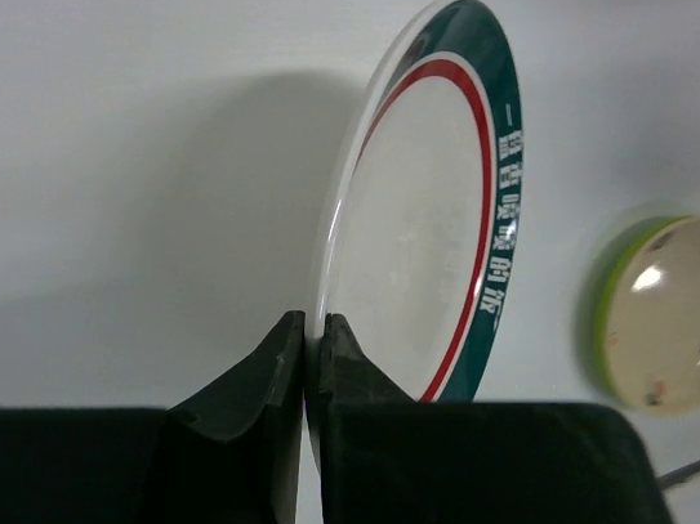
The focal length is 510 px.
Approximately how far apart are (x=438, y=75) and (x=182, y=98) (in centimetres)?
13.3

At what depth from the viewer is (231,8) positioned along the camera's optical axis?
0.823 ft

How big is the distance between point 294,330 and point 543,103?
270 mm

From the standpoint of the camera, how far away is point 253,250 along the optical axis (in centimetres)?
27.0

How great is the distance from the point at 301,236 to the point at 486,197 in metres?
0.101

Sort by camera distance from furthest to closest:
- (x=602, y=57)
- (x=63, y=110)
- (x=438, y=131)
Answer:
(x=602, y=57)
(x=63, y=110)
(x=438, y=131)

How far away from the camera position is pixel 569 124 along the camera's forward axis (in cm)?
33.6

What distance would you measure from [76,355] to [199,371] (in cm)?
6.0

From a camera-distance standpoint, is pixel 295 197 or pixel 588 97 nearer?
pixel 295 197

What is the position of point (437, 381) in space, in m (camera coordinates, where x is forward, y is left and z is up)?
(0.233, -0.040, -0.054)

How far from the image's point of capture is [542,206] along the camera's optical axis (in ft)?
1.107

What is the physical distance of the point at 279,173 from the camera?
0.270 meters

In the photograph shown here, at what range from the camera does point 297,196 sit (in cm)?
27.5

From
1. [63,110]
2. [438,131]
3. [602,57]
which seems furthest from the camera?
[602,57]

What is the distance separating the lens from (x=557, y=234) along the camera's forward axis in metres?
0.346

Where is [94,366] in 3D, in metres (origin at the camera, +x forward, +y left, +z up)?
(0.246, 0.127, -0.052)

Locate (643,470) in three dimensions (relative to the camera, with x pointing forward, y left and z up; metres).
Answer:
(0.032, -0.018, -0.013)

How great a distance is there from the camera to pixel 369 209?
0.565ft

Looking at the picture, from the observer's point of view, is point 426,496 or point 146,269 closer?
point 426,496

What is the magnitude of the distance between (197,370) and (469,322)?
144 mm

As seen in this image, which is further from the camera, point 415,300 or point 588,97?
point 588,97

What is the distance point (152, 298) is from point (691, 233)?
382 mm

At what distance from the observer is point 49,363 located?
9.37 inches
